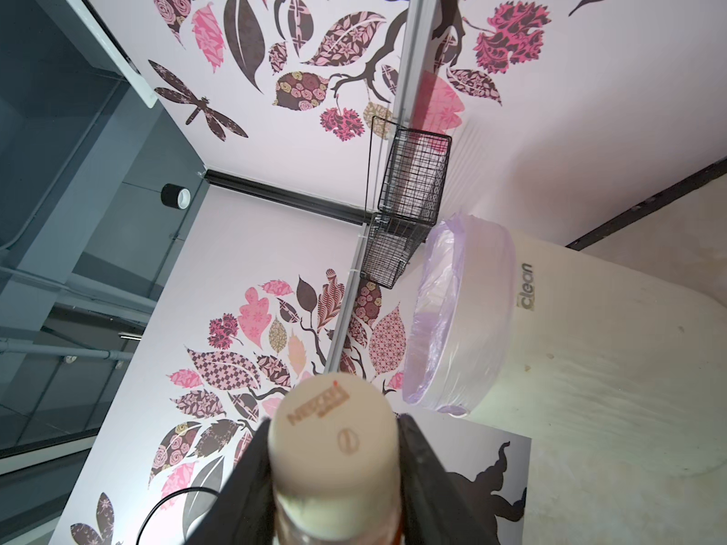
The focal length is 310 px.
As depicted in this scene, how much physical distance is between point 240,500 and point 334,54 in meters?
0.516

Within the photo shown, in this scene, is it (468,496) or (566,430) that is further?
(468,496)

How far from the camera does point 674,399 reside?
33.2 cm

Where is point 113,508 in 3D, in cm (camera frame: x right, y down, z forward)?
(-55.7, 49.1, 65.1)

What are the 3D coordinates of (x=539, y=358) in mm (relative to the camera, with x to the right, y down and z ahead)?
(175, 80, 328)

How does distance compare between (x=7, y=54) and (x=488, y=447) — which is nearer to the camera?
(x=488, y=447)

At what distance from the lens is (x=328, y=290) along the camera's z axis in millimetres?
805

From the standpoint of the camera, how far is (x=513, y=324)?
327mm

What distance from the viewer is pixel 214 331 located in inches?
29.95

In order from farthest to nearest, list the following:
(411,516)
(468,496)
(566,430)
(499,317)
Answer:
(468,496)
(566,430)
(499,317)
(411,516)

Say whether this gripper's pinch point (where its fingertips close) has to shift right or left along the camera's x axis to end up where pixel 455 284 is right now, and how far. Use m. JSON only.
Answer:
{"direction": "right", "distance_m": 0.105}

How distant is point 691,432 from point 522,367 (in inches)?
6.77

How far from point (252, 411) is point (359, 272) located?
1.329 feet

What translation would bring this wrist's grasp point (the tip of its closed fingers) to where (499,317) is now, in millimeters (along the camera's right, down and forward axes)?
(146, -4, 231)

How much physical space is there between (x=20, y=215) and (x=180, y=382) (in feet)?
6.279

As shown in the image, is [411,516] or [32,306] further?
[32,306]

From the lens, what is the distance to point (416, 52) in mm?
379

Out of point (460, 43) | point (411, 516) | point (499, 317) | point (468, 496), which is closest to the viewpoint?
point (411, 516)

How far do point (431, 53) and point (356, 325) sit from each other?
560 millimetres

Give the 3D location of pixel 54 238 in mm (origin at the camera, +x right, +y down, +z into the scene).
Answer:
(-1896, -195, 1701)

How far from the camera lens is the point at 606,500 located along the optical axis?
472 mm

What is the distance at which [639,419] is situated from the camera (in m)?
0.339

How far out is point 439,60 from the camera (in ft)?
1.388

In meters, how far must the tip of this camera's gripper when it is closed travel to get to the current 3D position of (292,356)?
0.698

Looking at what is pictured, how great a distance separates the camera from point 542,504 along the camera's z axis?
59.2 cm

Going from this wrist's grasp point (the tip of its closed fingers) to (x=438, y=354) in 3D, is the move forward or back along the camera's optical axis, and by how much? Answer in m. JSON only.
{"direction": "forward", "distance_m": 0.241}

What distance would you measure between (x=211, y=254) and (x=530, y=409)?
780mm
